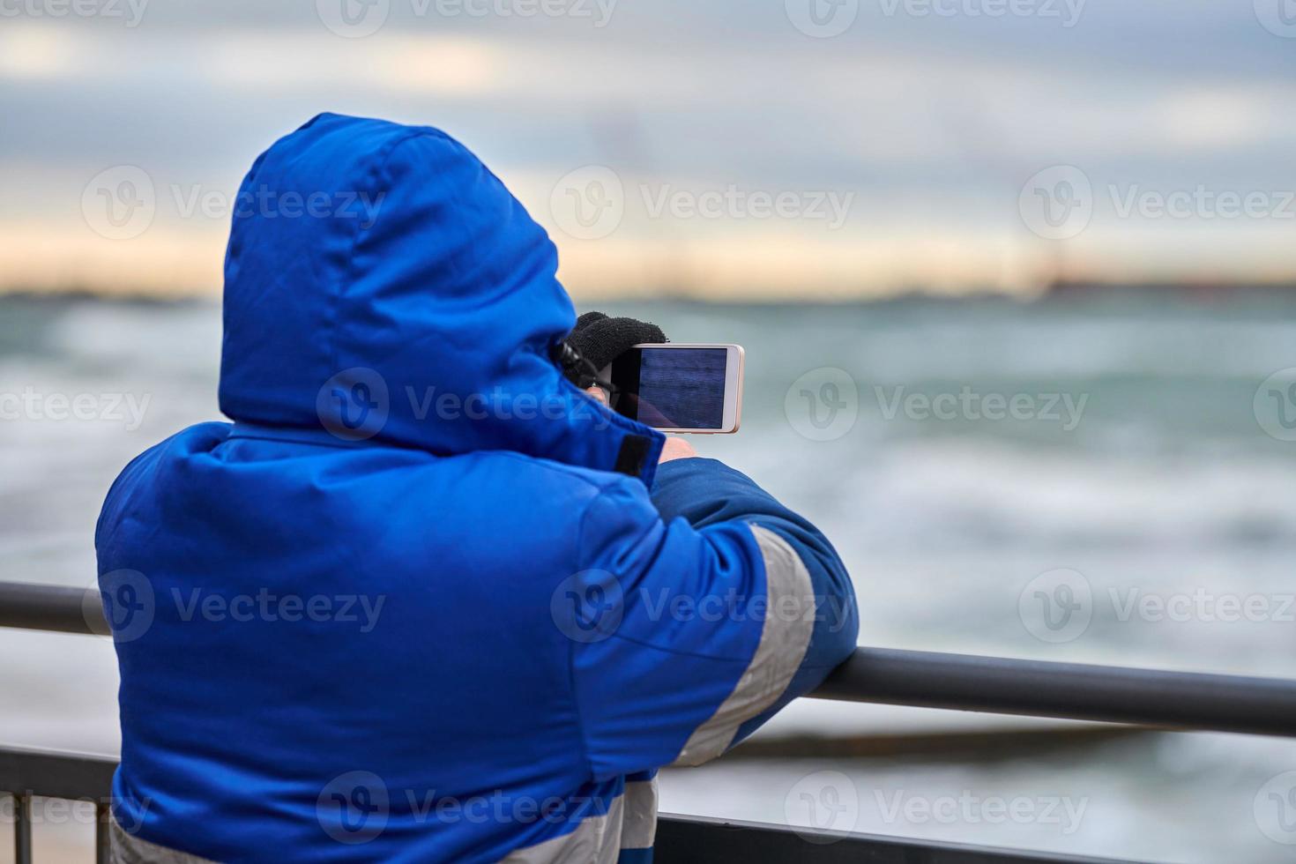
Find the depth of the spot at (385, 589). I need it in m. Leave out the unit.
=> 1.52
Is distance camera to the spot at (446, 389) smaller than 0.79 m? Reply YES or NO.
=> NO.
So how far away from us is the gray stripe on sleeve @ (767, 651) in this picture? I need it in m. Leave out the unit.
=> 1.59
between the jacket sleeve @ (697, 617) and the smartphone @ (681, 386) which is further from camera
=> smartphone
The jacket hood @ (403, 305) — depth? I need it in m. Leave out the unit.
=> 1.53
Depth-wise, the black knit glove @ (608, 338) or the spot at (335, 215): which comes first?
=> spot at (335, 215)
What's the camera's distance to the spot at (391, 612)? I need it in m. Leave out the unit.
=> 1.52
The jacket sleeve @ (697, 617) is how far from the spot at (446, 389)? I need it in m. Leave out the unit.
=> 0.28
